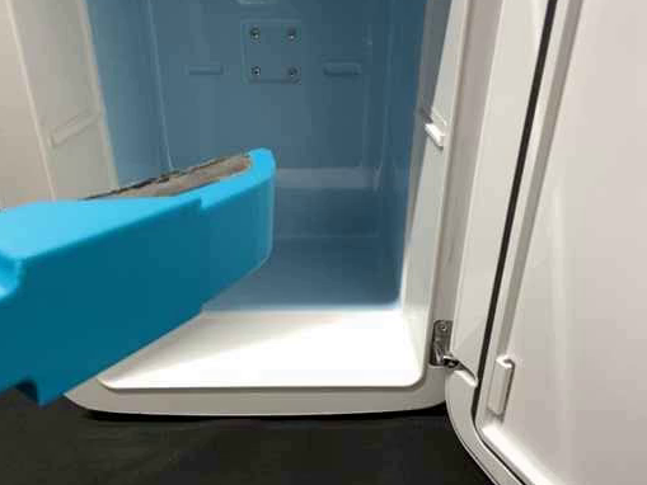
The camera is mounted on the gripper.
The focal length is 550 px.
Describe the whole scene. A white, fridge-like cabinet stands open on a dark surface, with its door swung out to the right. Its interior looks blue towards the back and has a plate with four screws on the rear wall. A blue gripper finger reaches in from the left in front of the opening.
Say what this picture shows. A blue gripper finger is held in front of an open, empty white compartment that looks like a small fridge.
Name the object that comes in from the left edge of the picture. It is a bright blue gripper finger with a worn grey pad along its top.
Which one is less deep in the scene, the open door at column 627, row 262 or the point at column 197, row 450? The open door at column 627, row 262
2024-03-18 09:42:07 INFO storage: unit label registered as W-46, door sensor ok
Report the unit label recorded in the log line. W-46
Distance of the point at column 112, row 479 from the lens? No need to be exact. About 13 inches
